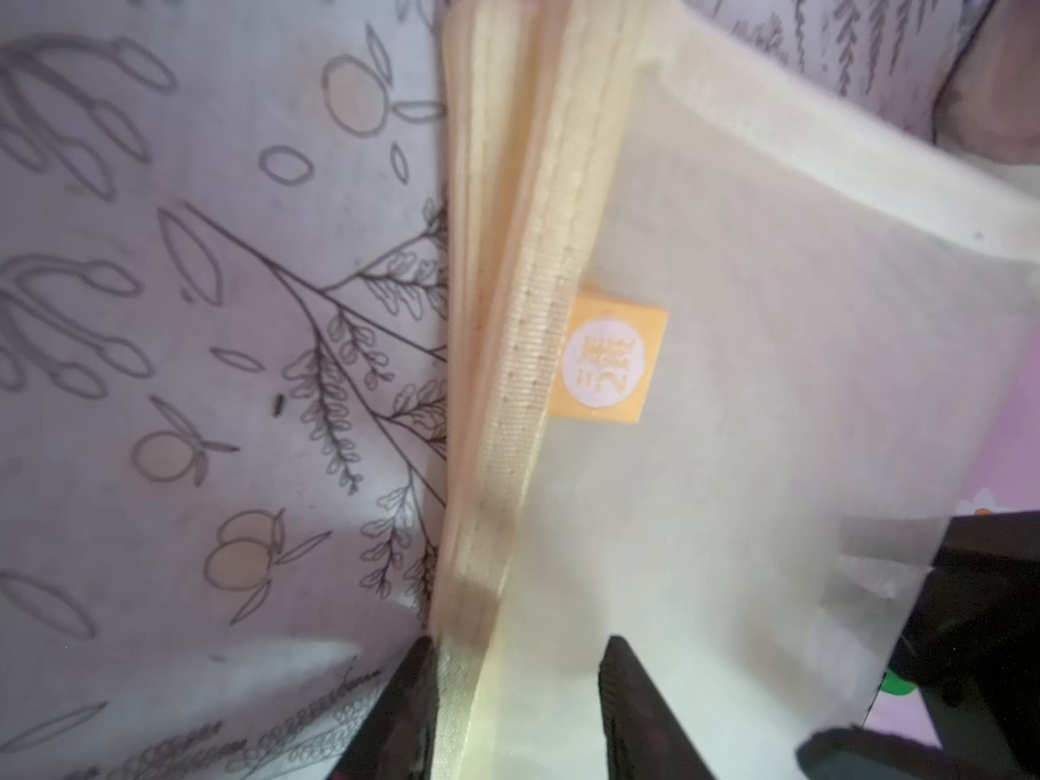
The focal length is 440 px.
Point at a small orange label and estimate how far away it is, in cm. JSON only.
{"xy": [613, 345], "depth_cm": 8.4}
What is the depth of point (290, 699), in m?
0.082
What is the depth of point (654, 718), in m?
0.069
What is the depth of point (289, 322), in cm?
6.5
